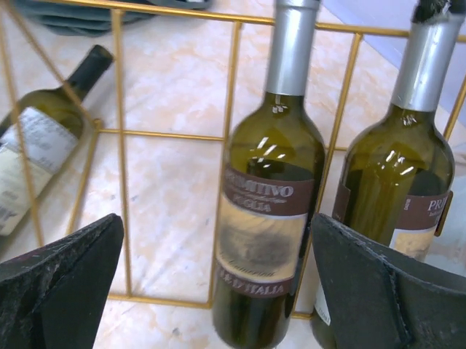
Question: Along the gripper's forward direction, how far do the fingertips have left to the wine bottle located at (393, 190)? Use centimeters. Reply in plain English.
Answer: The axial distance from the jaws to the wine bottle located at (393, 190) is 4.9 centimeters.

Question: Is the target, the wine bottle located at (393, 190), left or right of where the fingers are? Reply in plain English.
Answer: Measured against the claw, the wine bottle located at (393, 190) lies right.

